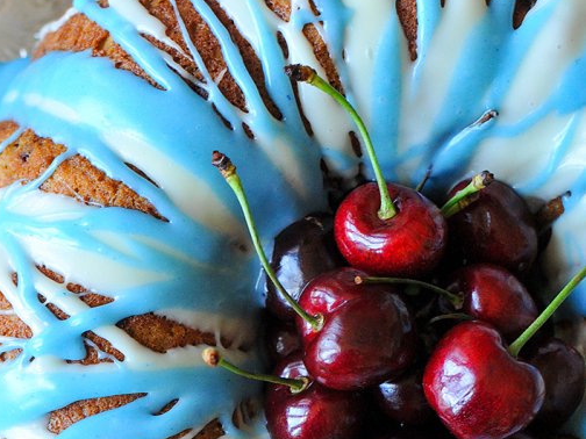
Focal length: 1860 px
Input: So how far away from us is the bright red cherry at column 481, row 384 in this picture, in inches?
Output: 14.6in
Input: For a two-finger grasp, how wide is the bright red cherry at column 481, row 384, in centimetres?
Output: 2.4cm
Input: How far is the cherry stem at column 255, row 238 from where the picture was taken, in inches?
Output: 14.5in
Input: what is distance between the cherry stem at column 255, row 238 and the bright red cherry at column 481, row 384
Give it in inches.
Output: 2.1in
